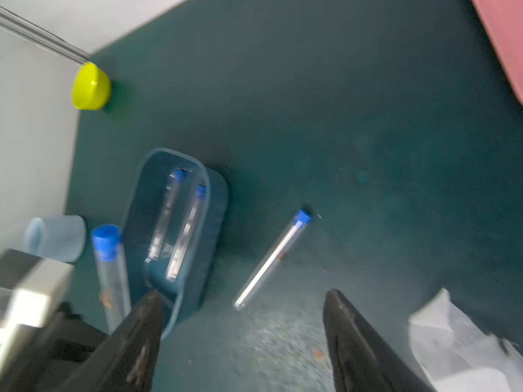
[request] Q: how far are the fingertips from the blue tray seen at <217, 210>?
[reply] 26.7 cm.
[request] In your own frame, how far and which ways do you need to move to touch the crumpled white wipe seen at <463, 347>?
[reply] Right by 19.7 cm, down by 14.3 cm, forward by 6.7 cm.
